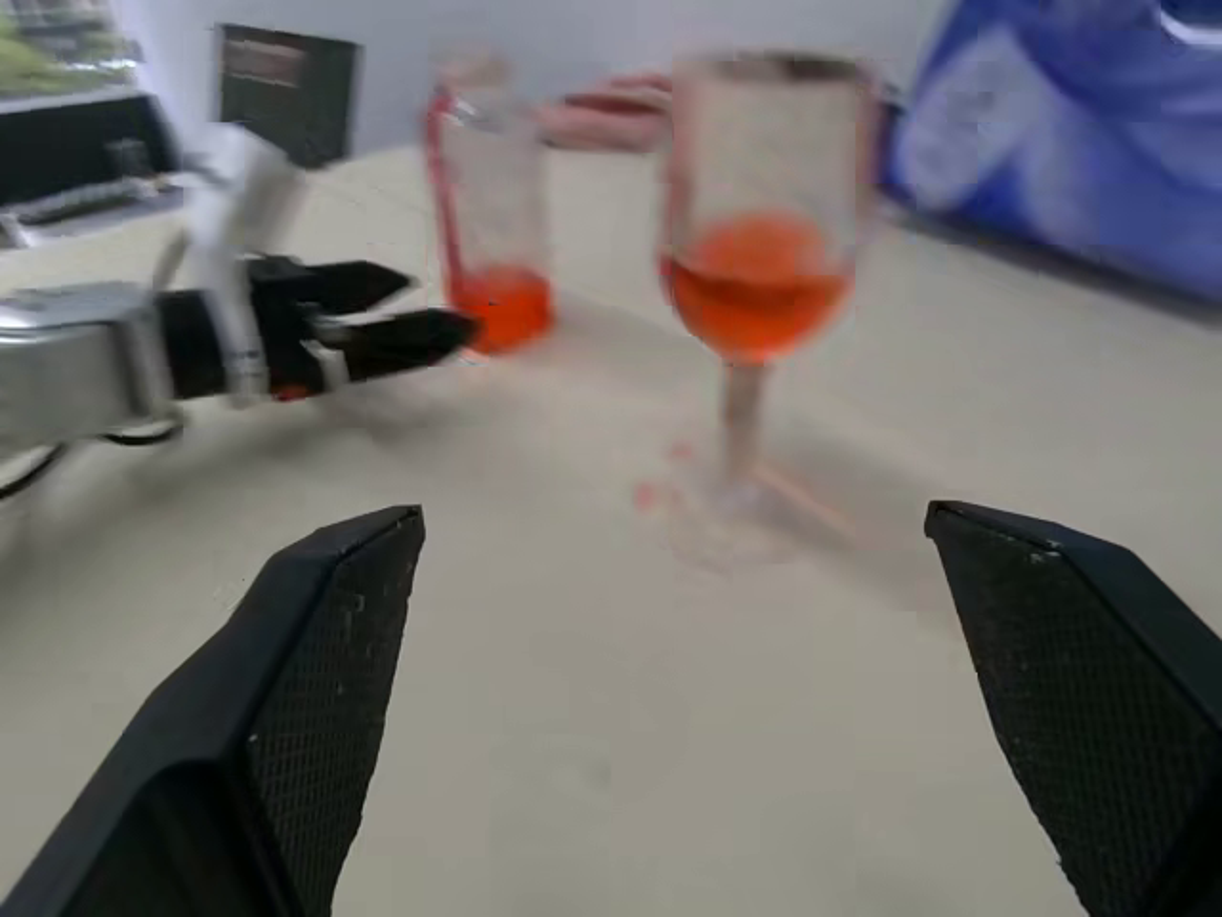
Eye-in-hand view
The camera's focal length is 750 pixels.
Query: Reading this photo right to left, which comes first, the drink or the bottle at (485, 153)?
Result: the drink
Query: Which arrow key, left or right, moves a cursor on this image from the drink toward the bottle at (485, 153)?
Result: left
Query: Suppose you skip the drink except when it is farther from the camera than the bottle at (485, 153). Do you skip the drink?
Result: yes
